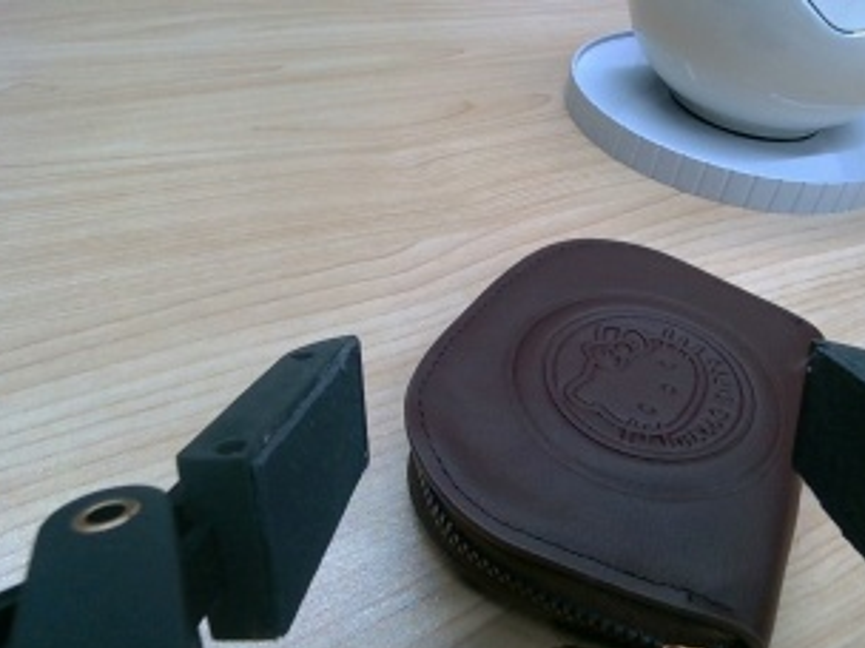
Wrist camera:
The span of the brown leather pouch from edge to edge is 8 cm.
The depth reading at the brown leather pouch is 14 cm.
